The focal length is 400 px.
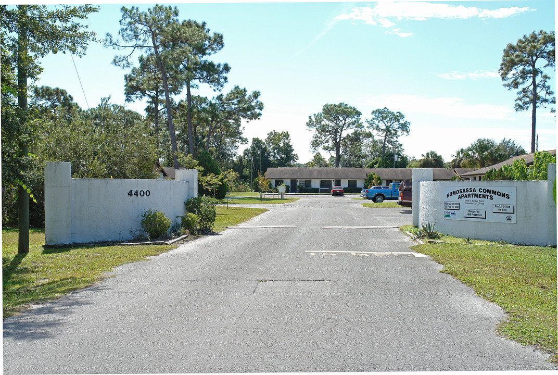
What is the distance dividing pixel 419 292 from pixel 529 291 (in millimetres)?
1819

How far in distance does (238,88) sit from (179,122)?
9665 millimetres

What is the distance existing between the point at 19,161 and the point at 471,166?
4670 centimetres

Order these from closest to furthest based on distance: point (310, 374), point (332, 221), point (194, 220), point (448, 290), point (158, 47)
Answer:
1. point (310, 374)
2. point (448, 290)
3. point (194, 220)
4. point (332, 221)
5. point (158, 47)

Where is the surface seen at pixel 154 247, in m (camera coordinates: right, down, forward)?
(-3.74, 1.81, 12.20)

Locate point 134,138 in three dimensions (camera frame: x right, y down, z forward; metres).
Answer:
(-6.97, -2.37, 19.52)

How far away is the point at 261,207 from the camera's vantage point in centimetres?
3192

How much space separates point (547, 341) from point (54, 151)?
692 inches

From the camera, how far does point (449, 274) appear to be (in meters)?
8.33

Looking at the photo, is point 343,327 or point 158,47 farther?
point 158,47

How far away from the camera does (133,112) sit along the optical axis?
55312 millimetres

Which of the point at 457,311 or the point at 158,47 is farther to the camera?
the point at 158,47

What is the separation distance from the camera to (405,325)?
5.32m

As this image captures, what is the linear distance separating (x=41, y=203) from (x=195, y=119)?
2875 cm

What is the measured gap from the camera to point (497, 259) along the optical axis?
9.65 metres

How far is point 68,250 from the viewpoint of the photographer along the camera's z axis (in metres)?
11.6

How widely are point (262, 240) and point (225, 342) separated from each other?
337 inches

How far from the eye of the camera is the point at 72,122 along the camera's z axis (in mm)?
19484

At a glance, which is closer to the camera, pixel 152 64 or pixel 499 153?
pixel 152 64

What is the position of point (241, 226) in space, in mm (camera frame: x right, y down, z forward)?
(-1677, 1747, 18219)

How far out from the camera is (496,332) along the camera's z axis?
16.7 ft

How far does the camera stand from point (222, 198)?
35.3 meters

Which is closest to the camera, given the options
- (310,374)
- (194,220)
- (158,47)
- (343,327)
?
(310,374)
